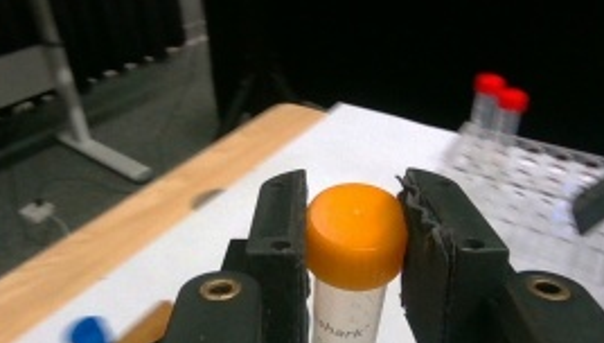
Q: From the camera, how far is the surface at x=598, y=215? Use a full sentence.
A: From the lens, the surface at x=598, y=215 is about 26.9 cm away.
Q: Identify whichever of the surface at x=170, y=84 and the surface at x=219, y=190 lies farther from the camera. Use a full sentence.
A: In terms of distance to the camera, between the surface at x=170, y=84 and the surface at x=219, y=190 the larger belongs to the surface at x=170, y=84.
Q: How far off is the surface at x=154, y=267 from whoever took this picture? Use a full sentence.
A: The scene depth at the surface at x=154, y=267 is 41.8 cm.
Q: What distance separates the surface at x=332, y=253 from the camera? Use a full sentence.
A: The camera is separated from the surface at x=332, y=253 by 8.7 cm.
